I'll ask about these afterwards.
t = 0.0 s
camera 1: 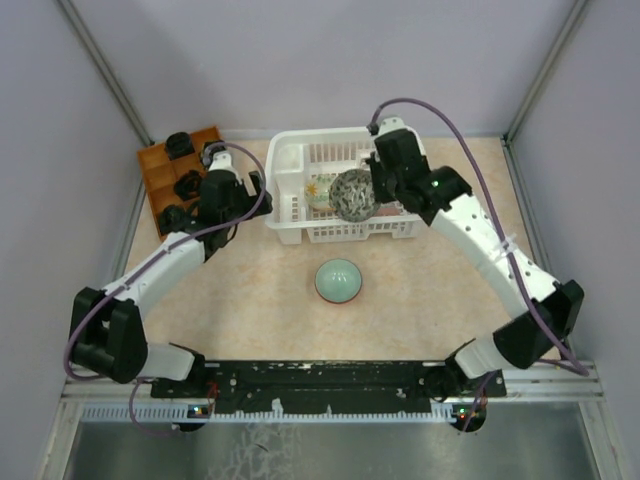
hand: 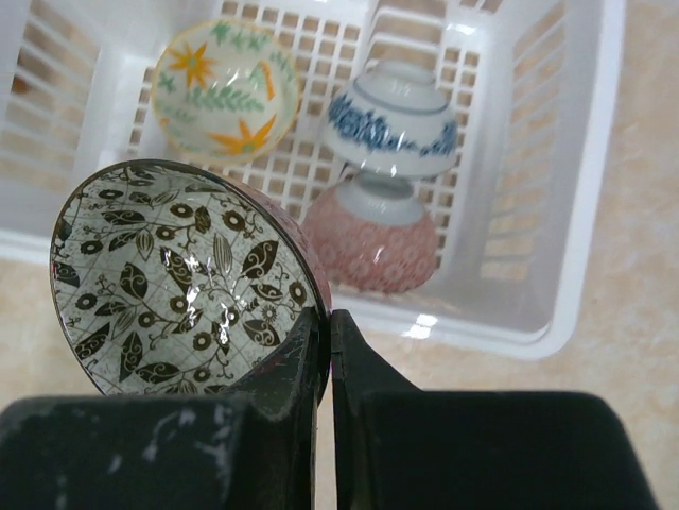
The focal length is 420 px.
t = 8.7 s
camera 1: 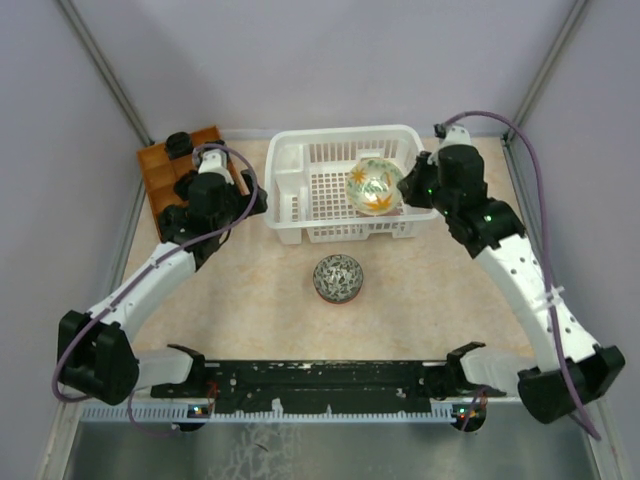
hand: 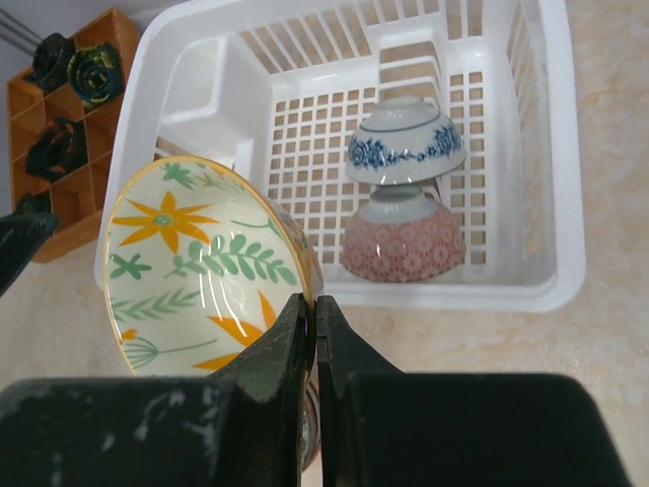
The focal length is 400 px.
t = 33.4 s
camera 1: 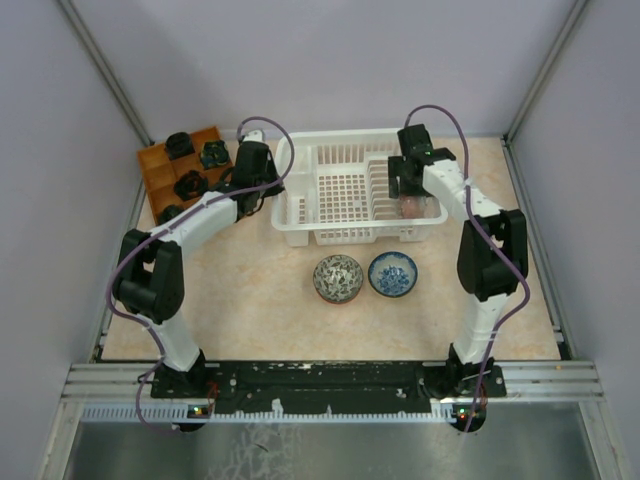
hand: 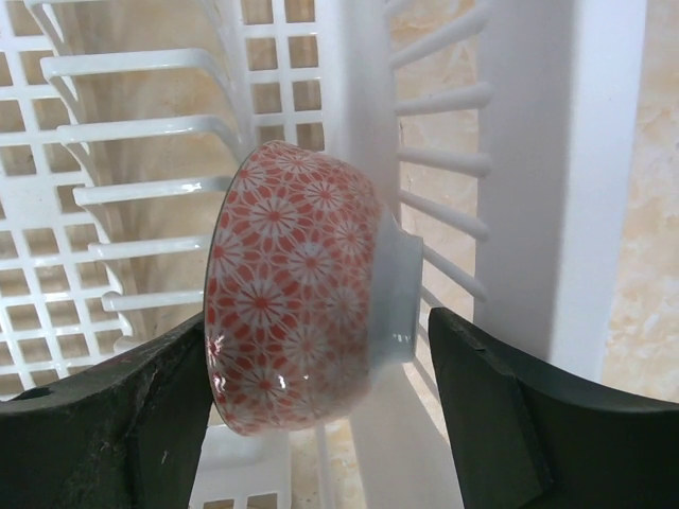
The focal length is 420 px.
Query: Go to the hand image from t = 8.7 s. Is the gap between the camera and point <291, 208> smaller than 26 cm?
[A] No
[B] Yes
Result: A
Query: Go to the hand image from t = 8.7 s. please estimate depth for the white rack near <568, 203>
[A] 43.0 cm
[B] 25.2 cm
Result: B
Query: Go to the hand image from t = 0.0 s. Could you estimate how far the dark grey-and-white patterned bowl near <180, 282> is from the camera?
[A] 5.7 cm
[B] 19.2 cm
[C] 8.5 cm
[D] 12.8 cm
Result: B
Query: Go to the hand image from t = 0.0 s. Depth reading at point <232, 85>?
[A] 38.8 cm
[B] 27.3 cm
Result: A
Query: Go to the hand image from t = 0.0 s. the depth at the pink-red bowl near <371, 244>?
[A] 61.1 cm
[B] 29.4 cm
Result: B
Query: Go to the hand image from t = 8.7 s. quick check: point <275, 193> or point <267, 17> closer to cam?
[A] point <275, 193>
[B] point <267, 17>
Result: B
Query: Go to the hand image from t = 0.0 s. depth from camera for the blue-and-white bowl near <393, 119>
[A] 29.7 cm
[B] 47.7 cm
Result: A
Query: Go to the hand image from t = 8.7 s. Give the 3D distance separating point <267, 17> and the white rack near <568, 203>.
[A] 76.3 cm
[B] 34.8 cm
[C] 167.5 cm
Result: B
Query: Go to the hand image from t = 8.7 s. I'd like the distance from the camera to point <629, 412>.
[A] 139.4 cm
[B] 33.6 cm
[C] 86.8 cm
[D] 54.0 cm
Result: B
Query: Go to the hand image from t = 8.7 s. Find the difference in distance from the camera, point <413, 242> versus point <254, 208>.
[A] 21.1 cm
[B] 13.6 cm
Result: B
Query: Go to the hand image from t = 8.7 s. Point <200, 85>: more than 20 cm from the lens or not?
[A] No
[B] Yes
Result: B
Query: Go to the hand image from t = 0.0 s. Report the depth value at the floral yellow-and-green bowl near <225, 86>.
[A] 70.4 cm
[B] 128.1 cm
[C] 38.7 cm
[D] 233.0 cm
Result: C
